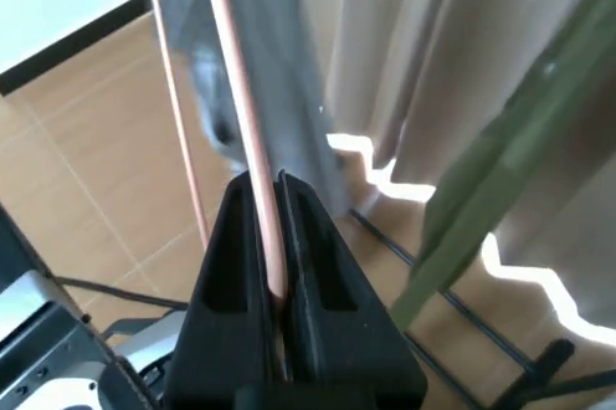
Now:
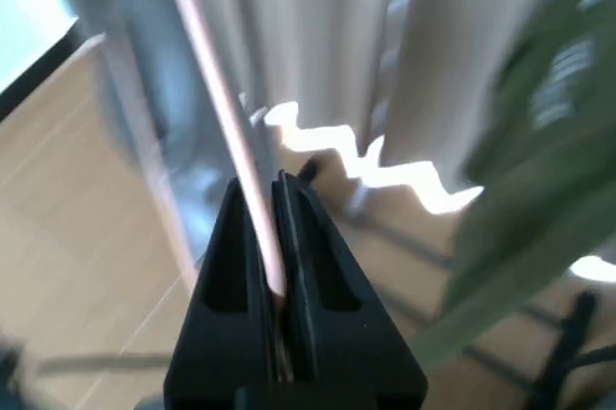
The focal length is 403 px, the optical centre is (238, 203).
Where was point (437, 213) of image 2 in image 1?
hidden
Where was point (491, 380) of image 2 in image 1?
[446, 395]
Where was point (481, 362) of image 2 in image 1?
[441, 376]
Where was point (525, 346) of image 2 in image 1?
[489, 373]
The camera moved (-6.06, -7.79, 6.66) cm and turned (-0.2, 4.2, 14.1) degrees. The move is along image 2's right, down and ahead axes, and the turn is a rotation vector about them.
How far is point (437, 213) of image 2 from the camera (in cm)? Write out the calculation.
Same point in image 1: hidden, so can't triangulate
Estimated depth ≈ 106.4 cm
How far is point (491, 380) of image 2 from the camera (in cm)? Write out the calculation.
Same point in image 1: (446, 395)
Lens distortion: small
Without the rotation = (446, 395) rotated by (0.2, -4.2, -14.1) degrees = (448, 335)
Parallax in y = 335 - 380 = -45 px
Pixels from centre = 335 - 203 = 132 px
Depth = (focal length · move down - pixels from centre · move ahead) / parallax = (403 · (-7.79) - 132 · 6.66) / (-45) = (-3139.37 - 879.12) / (-45) = -4018.49 / (-45) = 89.3 cm
